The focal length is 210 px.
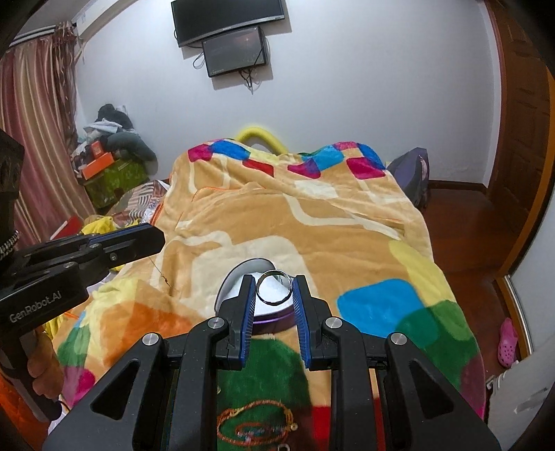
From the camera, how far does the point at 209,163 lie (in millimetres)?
637

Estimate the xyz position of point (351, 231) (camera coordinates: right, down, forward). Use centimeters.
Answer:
(12.9, 0.4, 32.4)

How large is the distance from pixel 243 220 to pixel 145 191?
3.132 feet

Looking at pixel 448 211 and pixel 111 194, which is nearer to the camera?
pixel 448 211

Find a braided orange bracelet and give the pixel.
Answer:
(256,428)

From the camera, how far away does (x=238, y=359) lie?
2.56 inches

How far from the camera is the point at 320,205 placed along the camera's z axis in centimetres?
38.8

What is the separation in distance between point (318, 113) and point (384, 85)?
0.513 metres

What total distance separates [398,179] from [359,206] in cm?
91.2

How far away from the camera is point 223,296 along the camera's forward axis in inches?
9.17

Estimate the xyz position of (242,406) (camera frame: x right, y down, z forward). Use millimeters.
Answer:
(-25, 162, 146)

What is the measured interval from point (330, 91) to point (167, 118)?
1.210 metres

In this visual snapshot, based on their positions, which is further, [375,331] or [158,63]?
[158,63]

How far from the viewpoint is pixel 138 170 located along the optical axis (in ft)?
5.057

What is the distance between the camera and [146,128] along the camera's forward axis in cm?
142.3

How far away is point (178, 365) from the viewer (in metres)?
0.062

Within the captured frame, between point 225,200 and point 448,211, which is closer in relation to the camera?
point 225,200

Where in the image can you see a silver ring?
(273,288)

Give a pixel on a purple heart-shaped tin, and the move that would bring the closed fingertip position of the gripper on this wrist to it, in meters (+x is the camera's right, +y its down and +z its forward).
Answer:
(273,316), offset (0.002, 0.050, 0.072)

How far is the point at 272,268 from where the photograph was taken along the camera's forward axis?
26.7 cm
